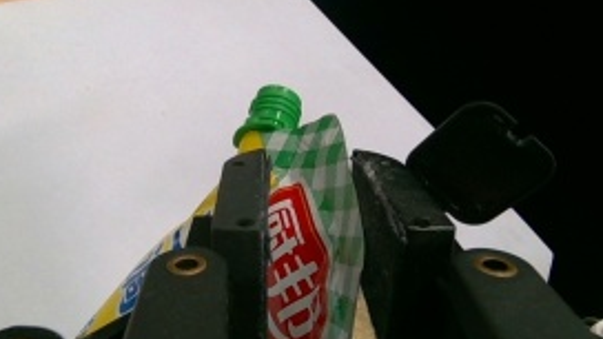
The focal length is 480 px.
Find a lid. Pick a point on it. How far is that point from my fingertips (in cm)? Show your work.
Where the fingertips would meet: at (304, 192), depth ≈ 11.2 cm
Lid: at (482, 160), depth ≈ 30.7 cm
Ahead = object depth - fingertip depth = 30.7 - 11.2 = 19.5 cm
Right of the fingertips ≈ 13.1 cm
Down from the fingertips ≈ -1.7 cm
Straight-line distance = √(ahead² + right² + down²) = √(19.5² + 13.1² + (-1.7)²) = 23.6 cm
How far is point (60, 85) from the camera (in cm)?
33.2
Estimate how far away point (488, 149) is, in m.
0.30
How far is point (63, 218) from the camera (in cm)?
28.2
